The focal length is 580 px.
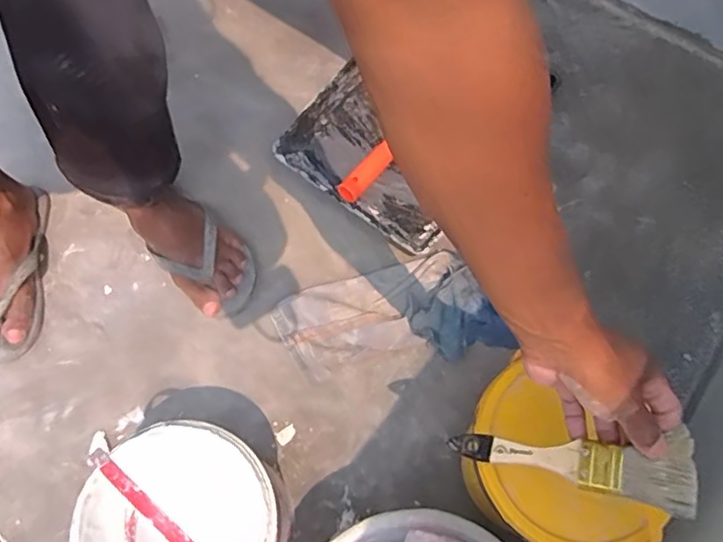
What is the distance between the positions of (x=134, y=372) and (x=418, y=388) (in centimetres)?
36.3

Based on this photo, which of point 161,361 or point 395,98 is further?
point 161,361

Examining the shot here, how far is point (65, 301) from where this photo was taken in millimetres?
782

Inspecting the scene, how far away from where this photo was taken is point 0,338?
734mm

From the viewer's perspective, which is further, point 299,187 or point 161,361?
point 299,187

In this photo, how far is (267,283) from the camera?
799 mm

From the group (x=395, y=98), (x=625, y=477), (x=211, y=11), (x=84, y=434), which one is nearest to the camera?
(x=395, y=98)

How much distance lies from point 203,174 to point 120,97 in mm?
301

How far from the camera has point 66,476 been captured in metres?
0.679

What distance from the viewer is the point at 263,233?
2.688 ft

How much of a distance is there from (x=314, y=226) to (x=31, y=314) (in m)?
0.389

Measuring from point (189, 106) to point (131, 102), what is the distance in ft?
1.146

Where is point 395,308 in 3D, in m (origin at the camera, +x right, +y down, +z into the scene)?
(0.044, 0.049, 0.759)

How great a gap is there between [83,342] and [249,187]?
1.011ft

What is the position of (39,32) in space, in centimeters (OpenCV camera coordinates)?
(-28.5, -21.1, 51.3)

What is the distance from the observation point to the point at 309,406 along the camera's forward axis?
727 millimetres

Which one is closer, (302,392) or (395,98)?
(395,98)

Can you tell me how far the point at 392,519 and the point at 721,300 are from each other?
0.558 metres

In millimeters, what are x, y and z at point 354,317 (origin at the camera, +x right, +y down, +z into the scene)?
(-9, 60, 738)

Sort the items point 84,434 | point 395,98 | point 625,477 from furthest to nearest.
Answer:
1. point 84,434
2. point 625,477
3. point 395,98

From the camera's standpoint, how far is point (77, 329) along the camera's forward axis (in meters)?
0.768

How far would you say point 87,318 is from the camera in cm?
76.8

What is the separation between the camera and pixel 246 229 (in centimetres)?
82.0
